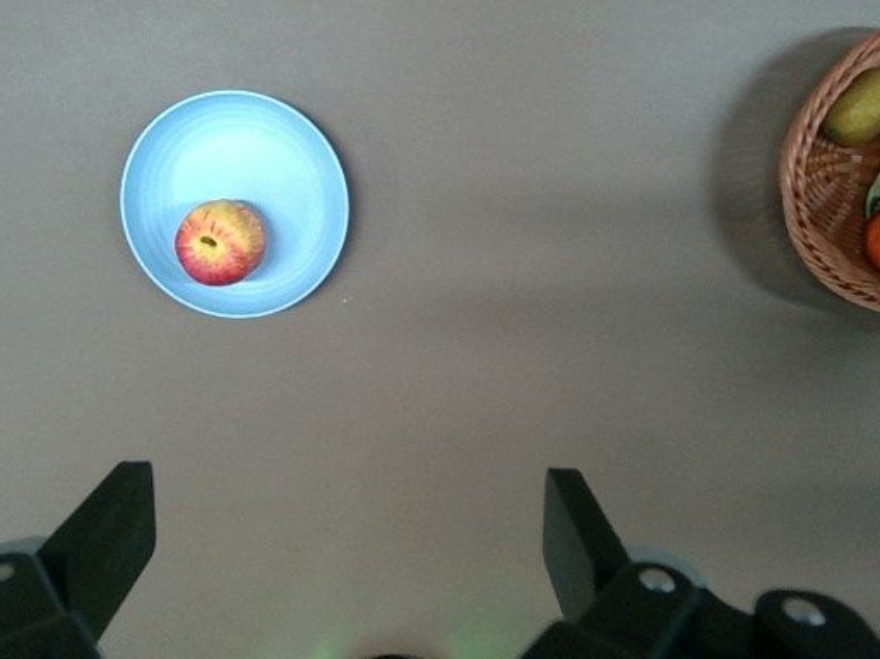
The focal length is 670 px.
required jaw opening for the apple ... 3 inches
distance from camera to the blue plate ... 23 inches
the apple depth from viewpoint ... 21 inches
